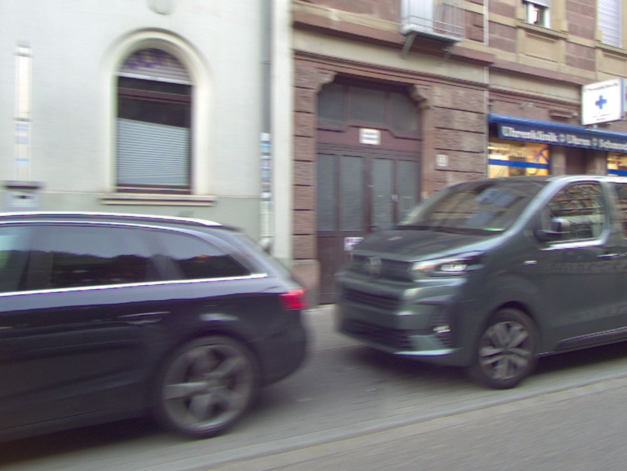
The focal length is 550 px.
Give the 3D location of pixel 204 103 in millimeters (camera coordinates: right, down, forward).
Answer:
(-1511, -1768, 7520)

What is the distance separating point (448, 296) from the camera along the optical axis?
4.42 m

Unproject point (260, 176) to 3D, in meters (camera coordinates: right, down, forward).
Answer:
(-0.77, -0.82, 7.90)

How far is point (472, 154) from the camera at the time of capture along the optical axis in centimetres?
981

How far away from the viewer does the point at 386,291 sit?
4.74m

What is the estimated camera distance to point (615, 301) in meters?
5.40

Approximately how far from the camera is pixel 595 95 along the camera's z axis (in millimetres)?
11089

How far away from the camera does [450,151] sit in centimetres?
959

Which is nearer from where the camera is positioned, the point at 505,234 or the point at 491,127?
the point at 505,234

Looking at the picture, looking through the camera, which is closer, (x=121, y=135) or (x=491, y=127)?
(x=121, y=135)

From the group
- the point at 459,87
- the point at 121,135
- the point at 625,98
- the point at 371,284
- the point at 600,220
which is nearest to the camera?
the point at 371,284

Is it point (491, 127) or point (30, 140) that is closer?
point (30, 140)

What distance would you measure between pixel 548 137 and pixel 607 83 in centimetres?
157

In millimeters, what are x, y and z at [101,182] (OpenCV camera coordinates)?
(-2698, -647, 6925)

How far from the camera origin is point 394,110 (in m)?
10.2

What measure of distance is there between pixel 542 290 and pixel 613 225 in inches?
50.0

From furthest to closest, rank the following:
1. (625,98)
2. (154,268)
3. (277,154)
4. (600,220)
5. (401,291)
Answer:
(625,98), (277,154), (600,220), (401,291), (154,268)

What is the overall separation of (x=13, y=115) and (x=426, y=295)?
5.14 m

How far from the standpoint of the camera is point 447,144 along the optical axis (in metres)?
9.45

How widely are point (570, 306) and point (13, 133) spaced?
6314 mm

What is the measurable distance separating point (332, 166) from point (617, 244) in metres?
4.38

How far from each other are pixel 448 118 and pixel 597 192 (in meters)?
4.32

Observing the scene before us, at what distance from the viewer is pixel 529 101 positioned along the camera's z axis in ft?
35.1
